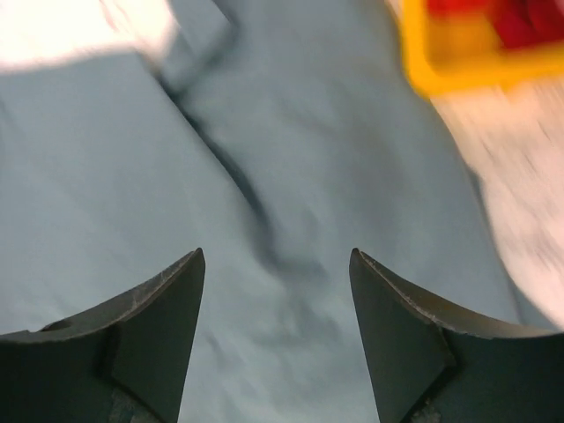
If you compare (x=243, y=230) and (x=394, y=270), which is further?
(x=243, y=230)

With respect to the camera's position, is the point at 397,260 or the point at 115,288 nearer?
the point at 397,260

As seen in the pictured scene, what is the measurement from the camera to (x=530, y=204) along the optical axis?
0.751ft

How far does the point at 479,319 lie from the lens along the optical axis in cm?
7.7

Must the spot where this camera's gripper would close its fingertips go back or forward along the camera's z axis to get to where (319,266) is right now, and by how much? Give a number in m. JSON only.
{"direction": "forward", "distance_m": 0.122}

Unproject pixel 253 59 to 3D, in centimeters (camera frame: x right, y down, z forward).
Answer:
(-2.2, -12.7, 28.5)

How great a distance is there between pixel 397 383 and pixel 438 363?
0.029m

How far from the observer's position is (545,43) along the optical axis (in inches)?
7.40

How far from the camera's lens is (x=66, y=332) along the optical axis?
68 mm

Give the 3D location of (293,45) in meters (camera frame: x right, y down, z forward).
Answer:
(0.011, -0.134, 0.275)

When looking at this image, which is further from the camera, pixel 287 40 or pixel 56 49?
pixel 56 49

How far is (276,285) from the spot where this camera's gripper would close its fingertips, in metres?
0.138

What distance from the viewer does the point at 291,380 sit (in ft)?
0.913

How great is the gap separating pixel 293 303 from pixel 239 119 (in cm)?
15.9

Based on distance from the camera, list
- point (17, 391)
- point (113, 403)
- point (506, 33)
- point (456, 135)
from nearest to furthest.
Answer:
point (17, 391), point (113, 403), point (506, 33), point (456, 135)

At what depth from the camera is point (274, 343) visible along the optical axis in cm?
28.2

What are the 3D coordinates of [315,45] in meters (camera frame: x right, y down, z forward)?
(0.027, -0.132, 0.270)

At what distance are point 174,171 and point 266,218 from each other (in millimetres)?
97

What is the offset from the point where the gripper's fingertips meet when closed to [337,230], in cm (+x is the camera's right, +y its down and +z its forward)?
(4.6, -0.7, 11.7)

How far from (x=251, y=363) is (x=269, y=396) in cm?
3.0

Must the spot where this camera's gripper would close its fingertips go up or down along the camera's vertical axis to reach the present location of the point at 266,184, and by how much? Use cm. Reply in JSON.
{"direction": "up", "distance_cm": 4.3}

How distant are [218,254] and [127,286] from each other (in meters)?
0.102

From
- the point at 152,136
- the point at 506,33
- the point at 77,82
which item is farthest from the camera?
the point at 77,82

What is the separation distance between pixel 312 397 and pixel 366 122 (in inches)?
8.65

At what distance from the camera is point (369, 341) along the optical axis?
11.9cm

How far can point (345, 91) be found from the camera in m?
0.264

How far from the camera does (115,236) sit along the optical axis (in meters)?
0.328
